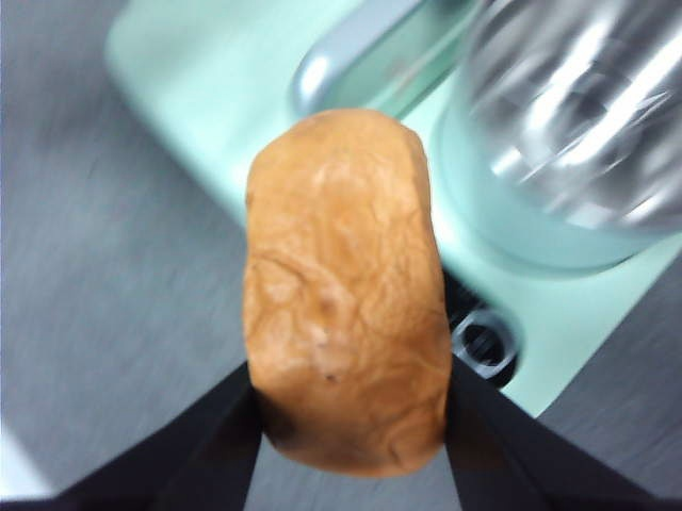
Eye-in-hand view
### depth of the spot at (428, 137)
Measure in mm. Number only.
314

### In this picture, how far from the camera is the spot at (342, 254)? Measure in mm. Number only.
105

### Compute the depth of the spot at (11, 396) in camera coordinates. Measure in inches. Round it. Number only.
13

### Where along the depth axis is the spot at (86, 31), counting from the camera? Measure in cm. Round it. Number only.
41

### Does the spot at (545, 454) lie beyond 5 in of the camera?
No

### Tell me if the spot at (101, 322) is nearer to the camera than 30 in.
Yes

